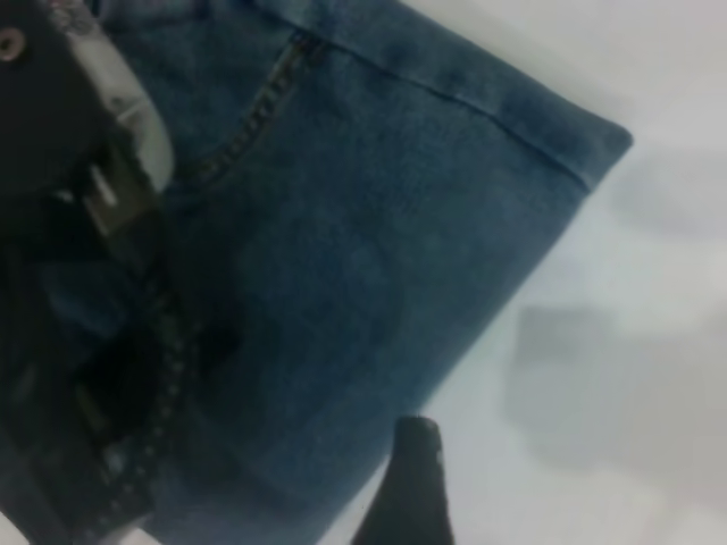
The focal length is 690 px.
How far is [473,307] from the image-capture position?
25.9 cm

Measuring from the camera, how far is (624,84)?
0.248 metres

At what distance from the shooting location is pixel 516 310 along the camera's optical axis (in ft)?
0.865

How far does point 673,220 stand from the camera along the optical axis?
9.63 inches

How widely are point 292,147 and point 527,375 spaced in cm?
12.6

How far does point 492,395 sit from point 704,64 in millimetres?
139

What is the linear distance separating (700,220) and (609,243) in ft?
0.099

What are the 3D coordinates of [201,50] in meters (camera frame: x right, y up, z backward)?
(-0.063, 0.092, -0.281)

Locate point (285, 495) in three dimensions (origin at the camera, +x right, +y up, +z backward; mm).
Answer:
(-28, -84, -269)

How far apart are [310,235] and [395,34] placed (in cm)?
8.2

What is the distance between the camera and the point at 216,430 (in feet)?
0.877

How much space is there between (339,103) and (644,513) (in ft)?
0.616

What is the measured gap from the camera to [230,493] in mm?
270

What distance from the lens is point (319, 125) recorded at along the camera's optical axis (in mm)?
267

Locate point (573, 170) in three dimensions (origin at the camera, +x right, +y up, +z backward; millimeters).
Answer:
(77, 39, -250)

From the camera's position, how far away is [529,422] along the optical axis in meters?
0.262

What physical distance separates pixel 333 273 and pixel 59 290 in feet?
0.372

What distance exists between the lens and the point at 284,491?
0.269 meters
